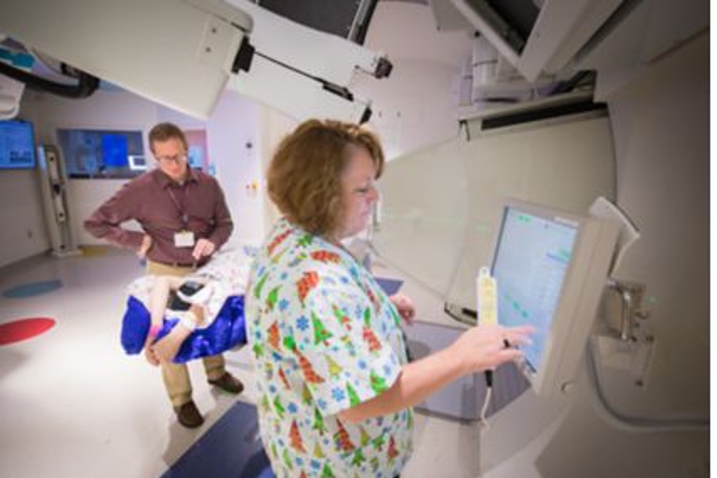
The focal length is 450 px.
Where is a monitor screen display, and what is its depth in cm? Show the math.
Pixel: (551, 285)
Edges: (551, 209), (554, 393)
Size in pixels = sqrt((554 - 551)^2 + (393 - 209)^2) = 184 px
Real size: about 42.3 cm
Depth = focal length * real size / size in pixels = 450 * 42.3 / 184 = 103.5 cm
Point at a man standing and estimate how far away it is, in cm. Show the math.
Pixel: (172, 241)
Edges: (155, 127), (196, 426)
Size in pixels = sqrt((196 - 155)^2 + (426 - 127)^2) = 302 px
Real size: about 158.2 cm
Depth = focal length * real size / size in pixels = 450 * 158.2 / 302 = 235.7 cm
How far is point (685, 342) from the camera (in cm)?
113.9
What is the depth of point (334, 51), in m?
1.457
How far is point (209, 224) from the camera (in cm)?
247.9
